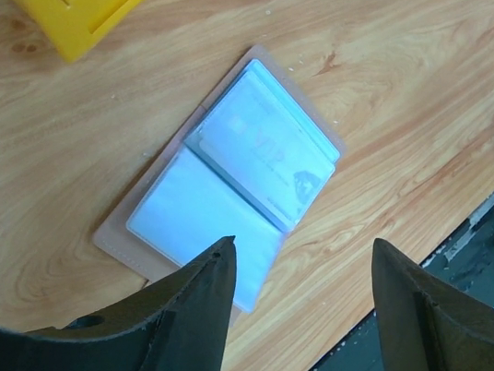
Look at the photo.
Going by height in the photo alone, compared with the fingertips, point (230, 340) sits lower.
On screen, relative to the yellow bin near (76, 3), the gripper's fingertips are lower.
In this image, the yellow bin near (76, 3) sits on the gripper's left.
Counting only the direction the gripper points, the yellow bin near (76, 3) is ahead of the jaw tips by 88 mm.
